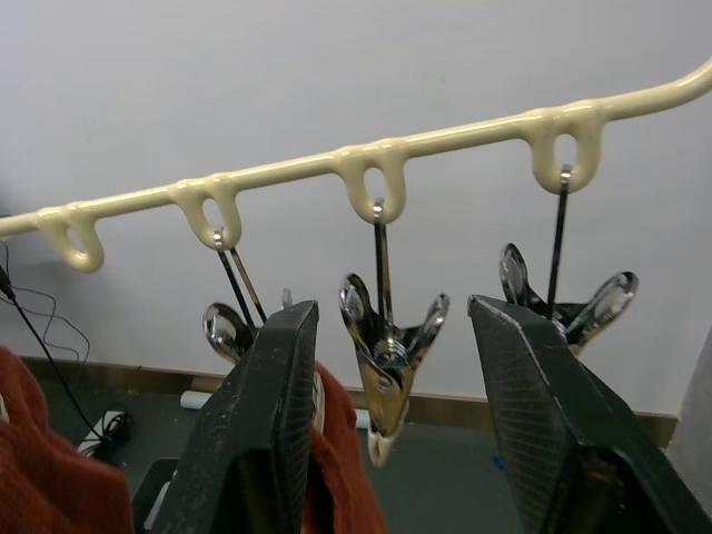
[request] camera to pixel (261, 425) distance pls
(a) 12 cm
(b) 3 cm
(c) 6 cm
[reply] (c)
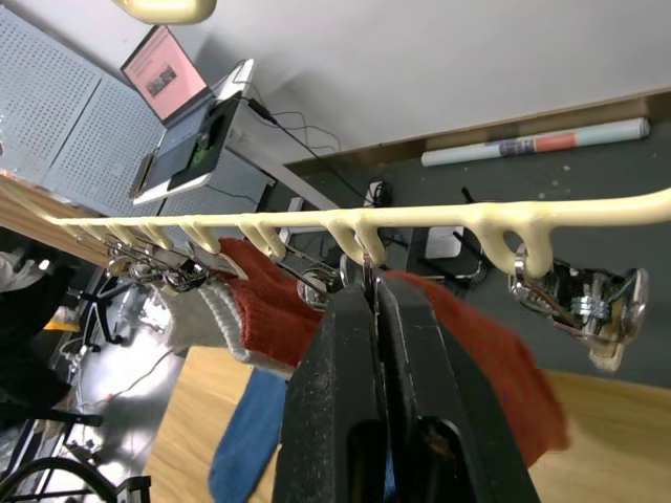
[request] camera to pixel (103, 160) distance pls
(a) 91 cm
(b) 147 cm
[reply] (b)
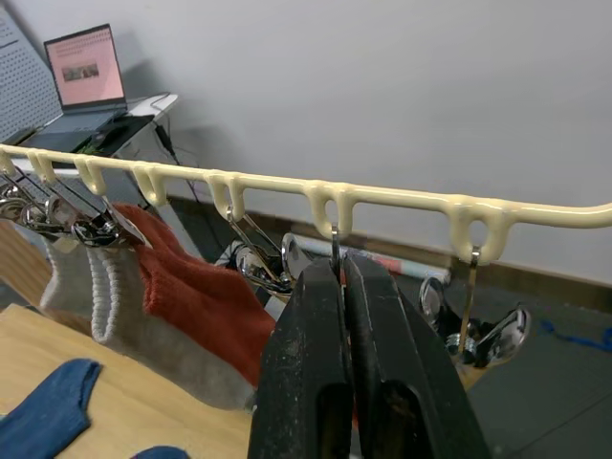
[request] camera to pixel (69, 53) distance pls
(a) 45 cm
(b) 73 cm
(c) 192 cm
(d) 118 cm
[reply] (d)
